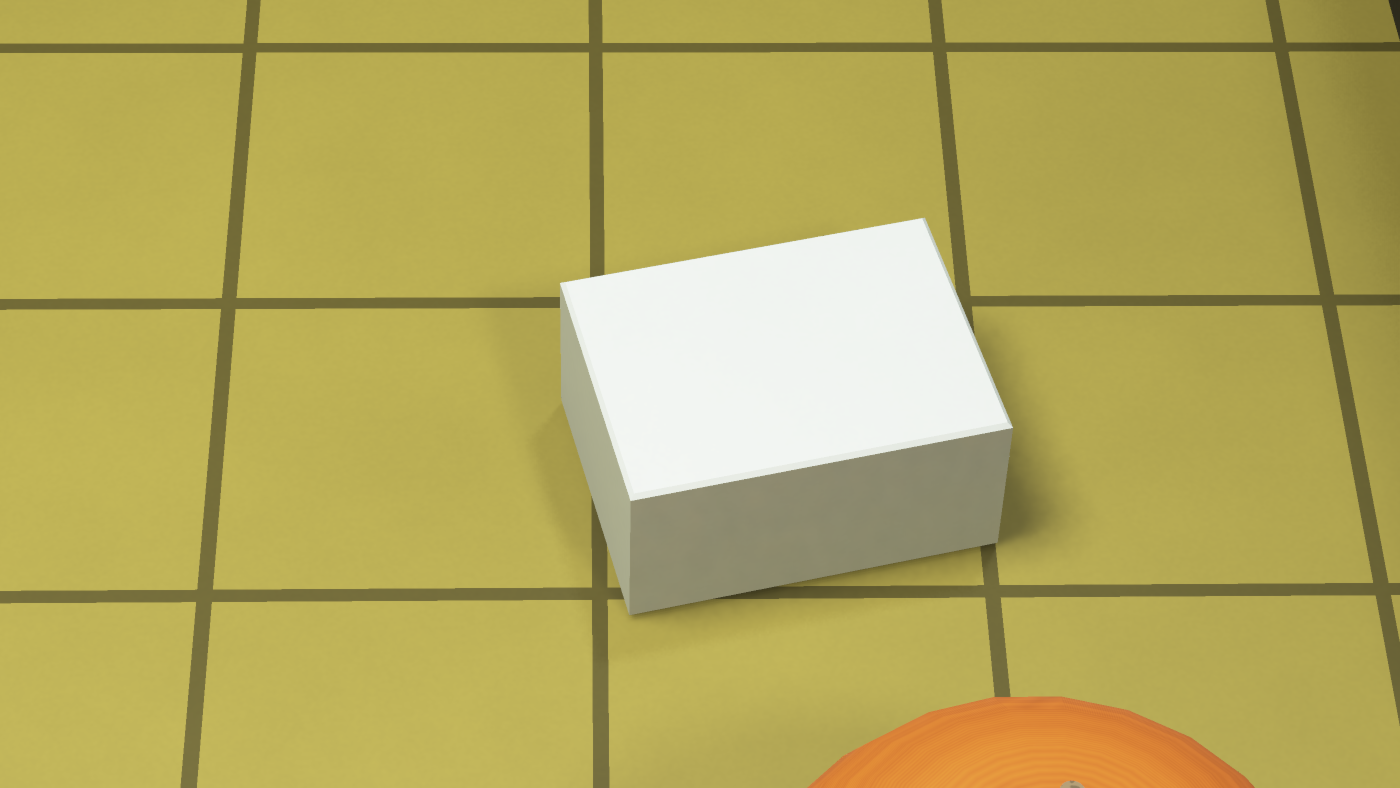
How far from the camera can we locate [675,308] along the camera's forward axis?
444 mm

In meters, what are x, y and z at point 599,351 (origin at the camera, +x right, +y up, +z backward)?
(-0.012, 0.005, -0.439)

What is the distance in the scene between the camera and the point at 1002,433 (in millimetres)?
433

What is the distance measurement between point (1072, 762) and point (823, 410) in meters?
0.087

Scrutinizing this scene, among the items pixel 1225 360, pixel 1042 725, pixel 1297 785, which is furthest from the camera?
pixel 1225 360

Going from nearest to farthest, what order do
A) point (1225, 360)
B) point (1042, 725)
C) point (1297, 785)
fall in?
point (1042, 725) < point (1297, 785) < point (1225, 360)

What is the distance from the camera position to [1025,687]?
0.436 metres

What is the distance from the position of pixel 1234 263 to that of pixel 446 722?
12.8 cm

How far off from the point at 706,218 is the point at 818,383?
2.22 inches

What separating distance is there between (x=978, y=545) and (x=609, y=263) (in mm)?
67

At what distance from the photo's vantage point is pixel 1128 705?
0.435 m

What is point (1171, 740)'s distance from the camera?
36.5 cm

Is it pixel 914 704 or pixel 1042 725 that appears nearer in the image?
pixel 1042 725

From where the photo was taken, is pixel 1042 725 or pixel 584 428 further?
pixel 584 428

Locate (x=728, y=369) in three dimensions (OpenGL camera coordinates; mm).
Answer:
(3, 3, -437)

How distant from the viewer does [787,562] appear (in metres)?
0.442

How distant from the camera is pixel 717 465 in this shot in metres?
0.428

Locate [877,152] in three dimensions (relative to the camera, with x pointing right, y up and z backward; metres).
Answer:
(0.024, 0.033, -0.495)

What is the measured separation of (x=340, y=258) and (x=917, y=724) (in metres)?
0.141

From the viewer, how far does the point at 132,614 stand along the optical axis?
44.0cm

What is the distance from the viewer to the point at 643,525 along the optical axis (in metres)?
0.429

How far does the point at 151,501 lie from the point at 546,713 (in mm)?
60

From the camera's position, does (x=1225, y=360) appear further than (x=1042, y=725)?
Yes
